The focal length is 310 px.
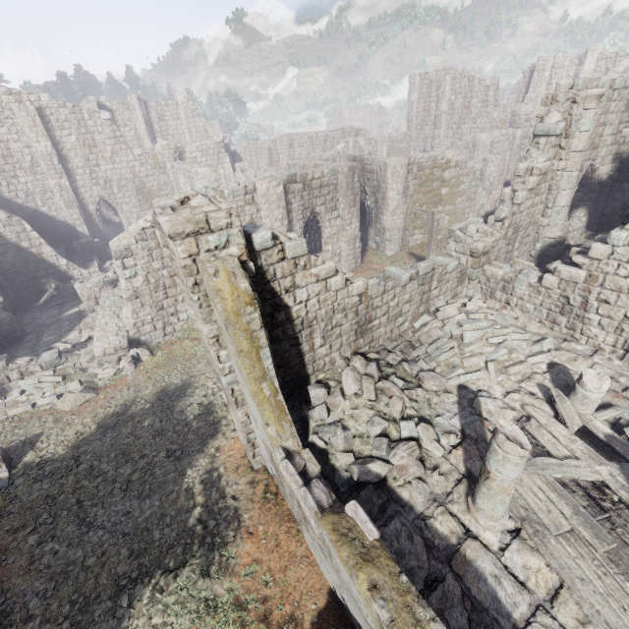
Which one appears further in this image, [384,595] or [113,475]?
[113,475]

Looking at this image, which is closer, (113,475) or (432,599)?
(432,599)

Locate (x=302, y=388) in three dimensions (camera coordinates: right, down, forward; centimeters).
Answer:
(-36, 219, 928)

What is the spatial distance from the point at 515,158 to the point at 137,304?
1434 inches

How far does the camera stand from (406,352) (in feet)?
33.8

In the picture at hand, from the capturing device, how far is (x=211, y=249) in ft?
19.6

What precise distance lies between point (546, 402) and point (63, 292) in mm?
25404

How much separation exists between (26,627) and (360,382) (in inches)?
354

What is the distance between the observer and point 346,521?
499cm

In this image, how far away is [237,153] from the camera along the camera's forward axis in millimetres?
42500

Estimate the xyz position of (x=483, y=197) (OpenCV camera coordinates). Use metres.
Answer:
(13.22, -9.21, 24.67)

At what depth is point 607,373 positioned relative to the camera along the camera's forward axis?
866 centimetres

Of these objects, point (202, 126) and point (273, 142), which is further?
point (273, 142)

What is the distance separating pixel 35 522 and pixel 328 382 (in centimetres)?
889

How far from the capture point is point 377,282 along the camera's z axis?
9352mm

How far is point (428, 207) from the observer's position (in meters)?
22.1

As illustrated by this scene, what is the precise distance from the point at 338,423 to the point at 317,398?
0.92 m

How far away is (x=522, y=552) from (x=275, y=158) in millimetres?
40635

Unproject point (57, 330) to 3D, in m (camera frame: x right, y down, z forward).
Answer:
(-13.75, 0.87, 16.83)

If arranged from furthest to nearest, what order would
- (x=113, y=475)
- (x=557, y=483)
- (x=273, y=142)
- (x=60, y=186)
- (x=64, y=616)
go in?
(x=273, y=142), (x=60, y=186), (x=113, y=475), (x=64, y=616), (x=557, y=483)

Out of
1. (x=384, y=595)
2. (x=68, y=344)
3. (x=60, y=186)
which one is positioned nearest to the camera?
(x=384, y=595)

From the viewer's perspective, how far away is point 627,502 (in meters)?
5.80

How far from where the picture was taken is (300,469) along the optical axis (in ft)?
21.4
